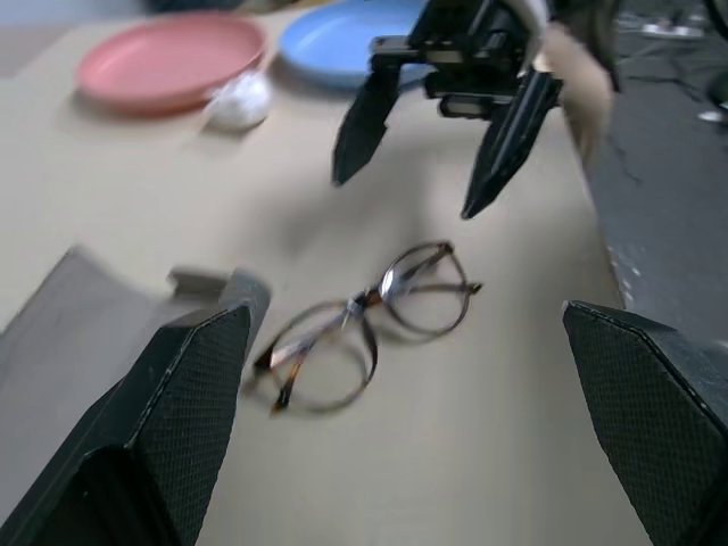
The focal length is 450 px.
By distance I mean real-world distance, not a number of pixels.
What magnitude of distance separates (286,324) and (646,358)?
20.0cm

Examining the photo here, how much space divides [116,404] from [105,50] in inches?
23.30

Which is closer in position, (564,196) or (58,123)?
(564,196)

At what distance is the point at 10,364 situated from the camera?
21.9 cm

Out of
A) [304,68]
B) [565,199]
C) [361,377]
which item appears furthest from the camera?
[304,68]

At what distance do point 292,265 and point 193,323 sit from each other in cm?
20.2

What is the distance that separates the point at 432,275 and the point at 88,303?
20.6 centimetres

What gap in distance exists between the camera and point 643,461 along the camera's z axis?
0.073 meters

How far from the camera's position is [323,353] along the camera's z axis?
236mm

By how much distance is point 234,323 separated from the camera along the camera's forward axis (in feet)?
0.303

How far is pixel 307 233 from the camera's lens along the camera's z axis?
0.972 ft

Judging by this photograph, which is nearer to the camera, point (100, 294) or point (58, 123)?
point (100, 294)

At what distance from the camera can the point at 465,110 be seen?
25.9 centimetres

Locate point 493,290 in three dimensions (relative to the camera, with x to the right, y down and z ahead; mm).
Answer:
(73, 8, 254)

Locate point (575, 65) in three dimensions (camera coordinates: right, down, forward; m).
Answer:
(0.431, -0.433, 0.908)

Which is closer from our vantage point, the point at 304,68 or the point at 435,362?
the point at 435,362

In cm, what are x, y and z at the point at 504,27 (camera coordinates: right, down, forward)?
(7.0, -12.4, 22.2)

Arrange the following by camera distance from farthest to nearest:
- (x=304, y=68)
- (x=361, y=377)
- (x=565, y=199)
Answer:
1. (x=304, y=68)
2. (x=565, y=199)
3. (x=361, y=377)

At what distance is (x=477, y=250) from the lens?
0.273m

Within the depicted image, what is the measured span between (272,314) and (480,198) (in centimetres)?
13.2

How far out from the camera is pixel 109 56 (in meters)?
0.511

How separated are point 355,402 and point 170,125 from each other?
0.324 meters

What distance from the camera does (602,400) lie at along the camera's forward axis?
0.086 m
